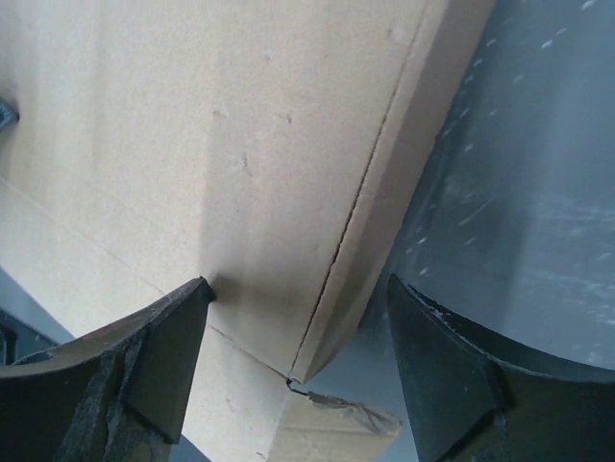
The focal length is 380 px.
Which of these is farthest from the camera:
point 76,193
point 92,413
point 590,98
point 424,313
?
point 76,193

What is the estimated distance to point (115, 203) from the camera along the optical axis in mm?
183

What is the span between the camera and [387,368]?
18.2 cm

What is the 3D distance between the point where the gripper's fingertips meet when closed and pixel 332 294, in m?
0.025

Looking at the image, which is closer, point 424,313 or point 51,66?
point 424,313

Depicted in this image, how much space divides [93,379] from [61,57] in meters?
0.197

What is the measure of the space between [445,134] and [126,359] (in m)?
0.146

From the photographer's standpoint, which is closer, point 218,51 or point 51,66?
point 218,51

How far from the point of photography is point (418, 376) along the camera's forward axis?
111 millimetres

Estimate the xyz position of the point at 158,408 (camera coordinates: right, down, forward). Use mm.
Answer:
(-39, 45, 98)

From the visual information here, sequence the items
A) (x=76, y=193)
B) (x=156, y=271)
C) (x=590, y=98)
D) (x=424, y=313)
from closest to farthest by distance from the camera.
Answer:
1. (x=424, y=313)
2. (x=590, y=98)
3. (x=156, y=271)
4. (x=76, y=193)

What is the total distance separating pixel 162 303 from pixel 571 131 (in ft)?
0.518

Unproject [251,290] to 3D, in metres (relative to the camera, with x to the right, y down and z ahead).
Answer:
(-0.021, 0.021, 0.143)

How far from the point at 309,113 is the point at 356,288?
64mm

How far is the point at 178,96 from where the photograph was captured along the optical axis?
0.153 m

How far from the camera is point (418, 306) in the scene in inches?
4.42

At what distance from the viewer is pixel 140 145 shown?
0.169 metres

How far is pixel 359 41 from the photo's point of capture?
0.367ft

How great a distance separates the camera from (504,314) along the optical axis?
15.6cm

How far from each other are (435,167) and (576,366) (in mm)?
109

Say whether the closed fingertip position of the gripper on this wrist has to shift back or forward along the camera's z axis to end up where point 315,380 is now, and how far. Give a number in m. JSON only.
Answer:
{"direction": "forward", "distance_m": 0.054}

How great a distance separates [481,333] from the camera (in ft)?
0.303

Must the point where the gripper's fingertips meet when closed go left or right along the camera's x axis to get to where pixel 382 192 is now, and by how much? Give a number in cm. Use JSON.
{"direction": "right", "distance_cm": 2.8}

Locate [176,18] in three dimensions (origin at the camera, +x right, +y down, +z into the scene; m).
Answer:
(-0.053, -0.087, 0.151)

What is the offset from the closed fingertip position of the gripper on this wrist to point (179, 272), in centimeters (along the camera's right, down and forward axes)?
(-5.2, -0.3, 1.4)

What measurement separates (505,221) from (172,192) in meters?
0.140

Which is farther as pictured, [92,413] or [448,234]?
[448,234]
